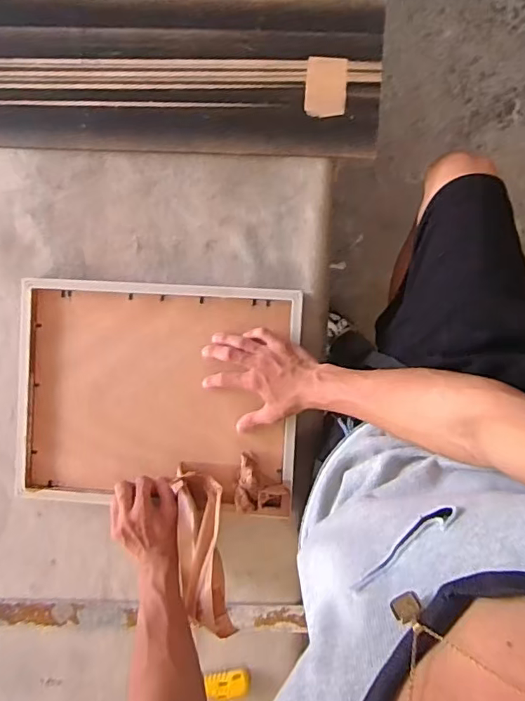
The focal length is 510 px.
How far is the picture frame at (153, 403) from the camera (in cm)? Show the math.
Edge pixels: (20, 418), (295, 418)
Physical size ≈ 36.4 cm
Size in pixels = 295 - 20 = 275 px
Distance = focal length * physical size / size in pixels = 510 * 36.4 / 275 = 67.5 cm
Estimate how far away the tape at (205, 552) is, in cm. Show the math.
Edge pixels: (197, 471), (213, 634)
Physical size ≈ 20.1 cm
Size in pixels = sqrt((213 - 197)^2 + (634 - 471)^2) = 164 px
Distance = focal length * physical size / size in pixels = 510 * 20.1 / 164 = 62.5 cm
